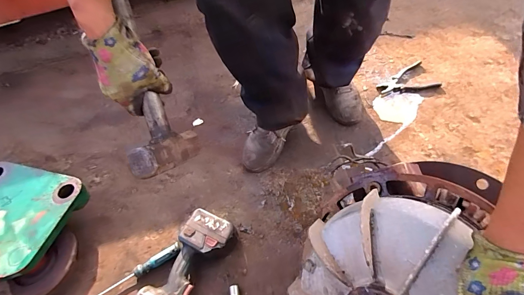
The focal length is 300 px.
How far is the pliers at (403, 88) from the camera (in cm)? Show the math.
Edges: (378, 94), (441, 83)
Physical span across the view ≈ 21.5 cm
Span in pixels = √((441 - 378)² + (94 - 83)²) = 64 px
Depth = focal length · physical span / span in pixels = 300 · 21.5 / 64 = 100.8 cm
